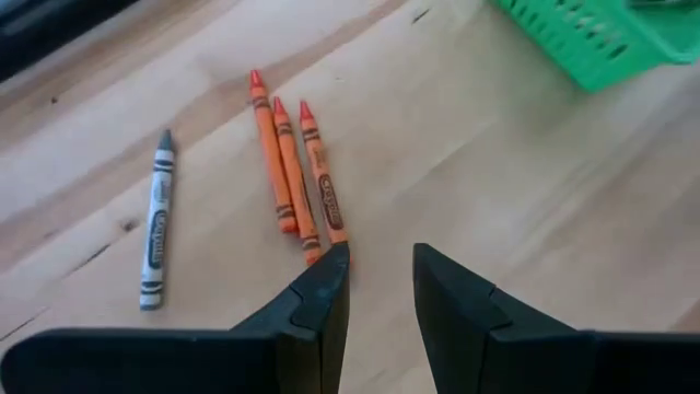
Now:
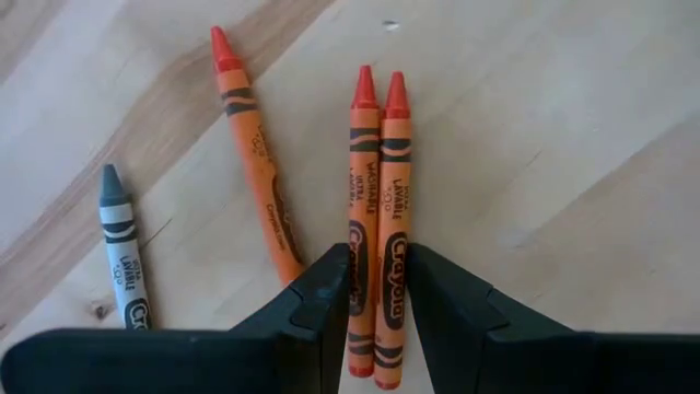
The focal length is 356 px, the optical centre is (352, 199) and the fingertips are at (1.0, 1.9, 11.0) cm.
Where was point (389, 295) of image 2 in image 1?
[327, 210]
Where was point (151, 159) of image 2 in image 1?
[193, 131]
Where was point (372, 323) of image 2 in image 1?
[318, 226]
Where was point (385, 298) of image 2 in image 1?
[326, 212]
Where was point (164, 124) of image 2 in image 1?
[208, 112]
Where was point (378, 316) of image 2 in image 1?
[323, 222]
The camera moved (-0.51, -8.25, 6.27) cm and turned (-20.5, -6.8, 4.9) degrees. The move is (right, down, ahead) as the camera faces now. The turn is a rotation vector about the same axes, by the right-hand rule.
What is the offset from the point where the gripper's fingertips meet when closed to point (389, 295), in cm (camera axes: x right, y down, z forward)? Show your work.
Same point in image 1: (327, 210)
Lens distortion: small
Without the rotation = (327, 210) rotated by (20.5, 6.8, -4.9) degrees = (365, 79)
Parallax in y = 79 - 295 = -216 px
Pixels from centre = 79 - 199 = -120 px
Depth = (focal length * move down - pixels from centre * move ahead) / parallax = (356 * (-8.25) - (-120) * 6.27) / (-216) = (-2937 - (-752.4)) / (-216) = -2184.6 / (-216) = 10.1 cm
Right of the camera = (x - centre x) * depth / focal length = (389 - 352) * 10.1 / 356 = 1.0 cm
Down from the camera = (y - centre y) * depth / focal length = (295 - 199) * 10.1 / 356 = 2.7 cm
From the fingertips = (right, down, depth) - fingertips = (1.0, 2.7, 10.1) - (1.0, 1.9, 11.0) = (0.0, 0.8, -0.9) cm
Would closing now pinch that exact spot? yes
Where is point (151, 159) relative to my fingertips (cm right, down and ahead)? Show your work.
Same point in image 1: (193, 131)
Lens distortion: small
Without the rotation = (193, 131) rotated by (20.5, 6.8, -4.9) degrees = (213, 4)
Parallax in y = 4 - 159 = -155 px
Pixels from centre = 4 - 199 = -195 px
Depth = (focal length * move down - pixels from centre * move ahead) / parallax = (356 * (-8.25) - (-195) * 6.27) / (-155) = (-2937 - (-1222.65)) / (-155) = -1714.35 / (-155) = 11.1 cm
Right of the camera = (x - centre x) * depth / focal length = (151 - 352) * 11.1 / 356 = -6.3 cm
Down from the camera = (y - centre y) * depth / focal length = (159 - 199) * 11.1 / 356 = -1.2 cm
From the fingertips = (right, down, depth) - fingertips = (-6.3, -1.2, 11.1) - (1.0, 1.9, 11.0) = (-7.3, -3.1, 0.1) cm
Would closing now pinch that exact spot? no
